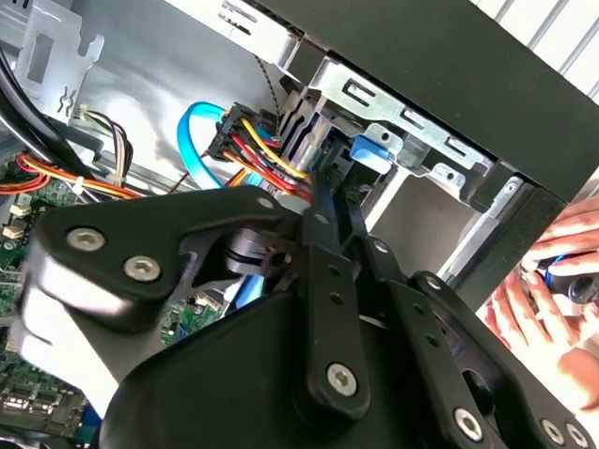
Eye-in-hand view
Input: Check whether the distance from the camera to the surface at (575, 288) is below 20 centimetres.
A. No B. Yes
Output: A
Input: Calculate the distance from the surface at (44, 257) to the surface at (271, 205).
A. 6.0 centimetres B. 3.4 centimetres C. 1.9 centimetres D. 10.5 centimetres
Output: A
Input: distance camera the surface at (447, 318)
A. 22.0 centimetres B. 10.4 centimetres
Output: B
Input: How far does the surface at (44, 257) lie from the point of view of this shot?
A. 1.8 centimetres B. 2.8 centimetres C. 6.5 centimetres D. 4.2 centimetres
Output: C
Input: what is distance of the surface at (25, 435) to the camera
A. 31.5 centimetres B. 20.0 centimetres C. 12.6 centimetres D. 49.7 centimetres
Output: A
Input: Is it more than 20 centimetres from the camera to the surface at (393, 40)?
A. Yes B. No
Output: B
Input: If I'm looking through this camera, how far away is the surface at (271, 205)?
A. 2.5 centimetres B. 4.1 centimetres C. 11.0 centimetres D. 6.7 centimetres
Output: C
